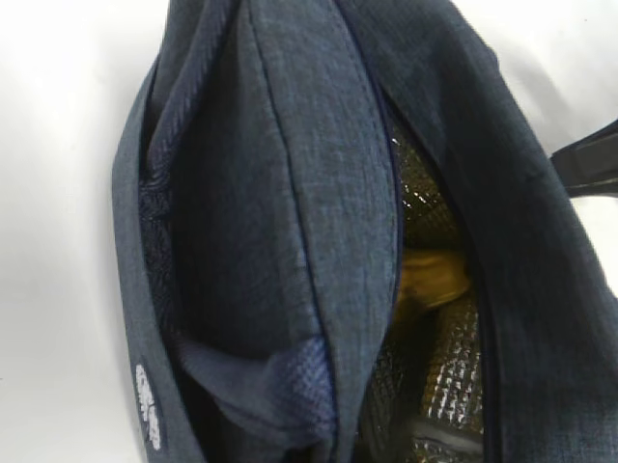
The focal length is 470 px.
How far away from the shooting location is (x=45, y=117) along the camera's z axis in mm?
163

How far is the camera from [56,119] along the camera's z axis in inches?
6.47

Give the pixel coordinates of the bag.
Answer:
(290, 194)

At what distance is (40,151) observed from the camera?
6.33 inches

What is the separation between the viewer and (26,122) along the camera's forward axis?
0.16 metres

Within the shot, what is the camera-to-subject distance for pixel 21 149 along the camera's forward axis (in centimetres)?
15.9

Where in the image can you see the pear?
(430, 281)

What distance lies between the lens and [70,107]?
166 mm

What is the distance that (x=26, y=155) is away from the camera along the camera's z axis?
15.9 centimetres
